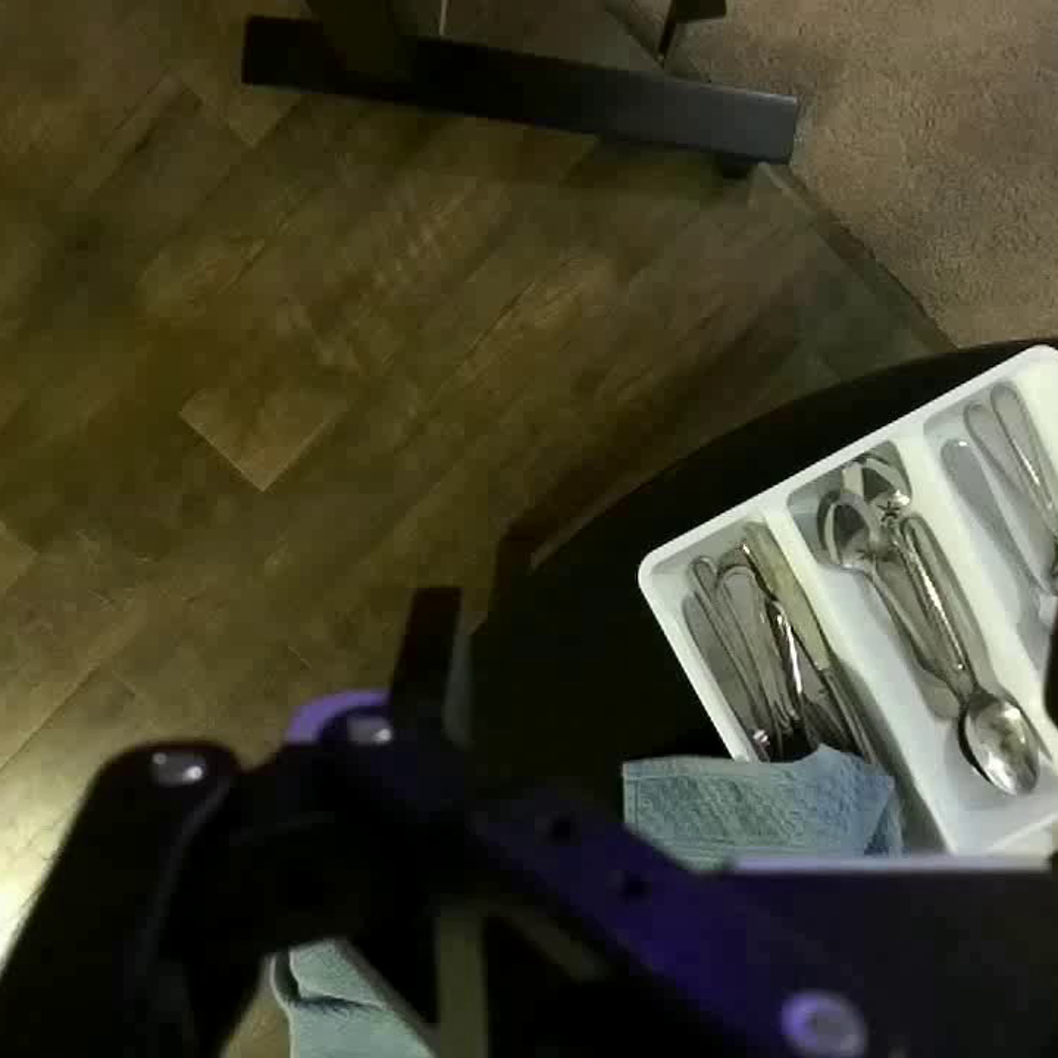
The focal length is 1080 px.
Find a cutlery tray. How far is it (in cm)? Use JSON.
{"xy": [966, 817], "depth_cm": 62.5}
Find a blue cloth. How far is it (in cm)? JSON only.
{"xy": [717, 810], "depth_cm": 62.7}
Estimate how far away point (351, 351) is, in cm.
134.8
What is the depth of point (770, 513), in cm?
60.6
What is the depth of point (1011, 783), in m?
0.623
